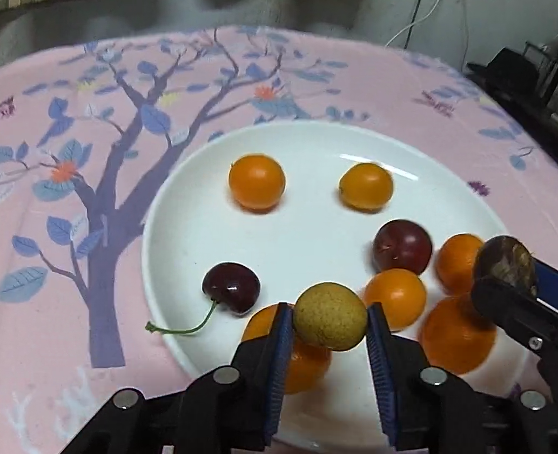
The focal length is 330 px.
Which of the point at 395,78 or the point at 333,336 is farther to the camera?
the point at 395,78

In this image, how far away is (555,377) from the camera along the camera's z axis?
0.07m

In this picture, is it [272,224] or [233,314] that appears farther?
[272,224]

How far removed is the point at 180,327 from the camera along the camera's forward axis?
149 mm

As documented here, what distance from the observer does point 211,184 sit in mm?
230

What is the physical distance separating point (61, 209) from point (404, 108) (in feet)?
1.34

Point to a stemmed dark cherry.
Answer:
[232,286]

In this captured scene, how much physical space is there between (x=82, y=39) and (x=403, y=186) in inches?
38.39

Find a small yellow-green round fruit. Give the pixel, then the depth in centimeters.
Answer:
(329, 317), 10.8 centimeters

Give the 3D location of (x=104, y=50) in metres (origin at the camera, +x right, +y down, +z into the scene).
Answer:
(-0.280, -0.268, 0.411)

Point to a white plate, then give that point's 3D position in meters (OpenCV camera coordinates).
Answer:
[203, 222], at (-0.050, -0.003, 0.215)

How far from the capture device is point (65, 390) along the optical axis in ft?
0.45

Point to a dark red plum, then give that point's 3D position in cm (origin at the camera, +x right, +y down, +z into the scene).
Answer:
[401,247], at (7.2, 1.2, 18.6)

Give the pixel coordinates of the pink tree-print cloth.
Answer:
(35,211)

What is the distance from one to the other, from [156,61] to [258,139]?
0.826 feet

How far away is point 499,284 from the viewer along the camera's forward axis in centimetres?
11.4

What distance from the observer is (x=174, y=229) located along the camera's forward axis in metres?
0.19

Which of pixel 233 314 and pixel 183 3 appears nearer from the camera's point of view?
pixel 233 314

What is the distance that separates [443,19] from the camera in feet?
3.01

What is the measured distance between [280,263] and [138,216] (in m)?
0.11

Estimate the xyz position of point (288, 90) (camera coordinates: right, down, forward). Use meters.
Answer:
(0.008, -0.160, 0.370)

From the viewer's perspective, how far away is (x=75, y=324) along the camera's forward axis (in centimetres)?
16.5
